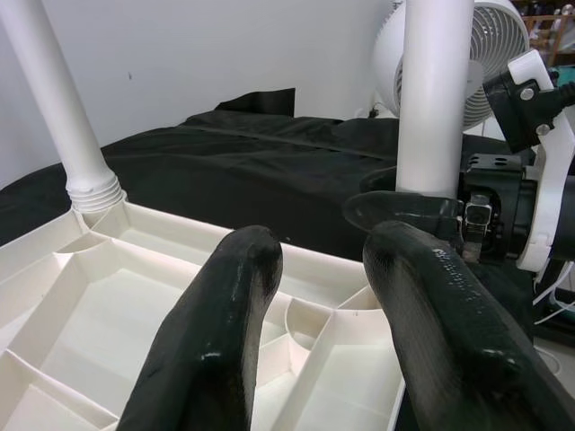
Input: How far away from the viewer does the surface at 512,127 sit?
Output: Estimated at 185 millimeters.
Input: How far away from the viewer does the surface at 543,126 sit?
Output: Estimated at 177 millimeters.
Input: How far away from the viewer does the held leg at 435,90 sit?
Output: Estimated at 213 millimeters.
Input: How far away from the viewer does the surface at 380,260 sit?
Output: Estimated at 87 millimeters.
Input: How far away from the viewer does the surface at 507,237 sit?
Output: Estimated at 198 millimeters.
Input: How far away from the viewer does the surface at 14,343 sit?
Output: Estimated at 252 millimeters.
